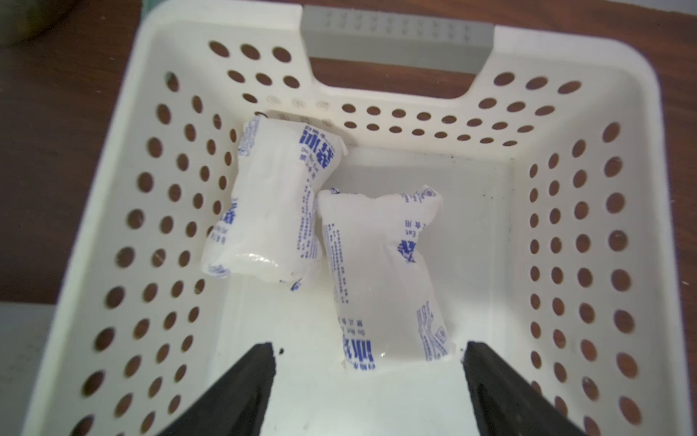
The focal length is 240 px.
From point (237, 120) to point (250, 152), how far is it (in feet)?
0.157

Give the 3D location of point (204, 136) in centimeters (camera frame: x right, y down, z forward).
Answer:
(-8.7, -4.4, 13.7)

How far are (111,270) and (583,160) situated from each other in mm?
213

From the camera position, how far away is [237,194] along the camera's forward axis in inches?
4.92

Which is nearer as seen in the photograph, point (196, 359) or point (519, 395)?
point (519, 395)

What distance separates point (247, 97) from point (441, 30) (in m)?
0.111

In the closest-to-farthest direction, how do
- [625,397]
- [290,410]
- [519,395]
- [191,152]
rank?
1. [519,395]
2. [625,397]
3. [191,152]
4. [290,410]

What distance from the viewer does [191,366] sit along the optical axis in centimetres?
13.9

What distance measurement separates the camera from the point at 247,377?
0.075m

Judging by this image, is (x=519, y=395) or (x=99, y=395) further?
(x=99, y=395)

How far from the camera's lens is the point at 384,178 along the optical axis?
0.584 feet

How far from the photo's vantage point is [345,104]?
0.144m

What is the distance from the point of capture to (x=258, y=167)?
12.8 cm

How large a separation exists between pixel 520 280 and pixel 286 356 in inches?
6.07

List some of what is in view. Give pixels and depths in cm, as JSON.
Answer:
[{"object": "white perforated basket", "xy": [225, 19], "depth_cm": 11.0}]

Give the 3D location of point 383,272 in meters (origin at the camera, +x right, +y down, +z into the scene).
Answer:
(0.013, 0.026, 0.128)

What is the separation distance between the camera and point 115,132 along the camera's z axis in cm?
9.7

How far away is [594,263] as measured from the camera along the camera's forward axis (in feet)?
0.355
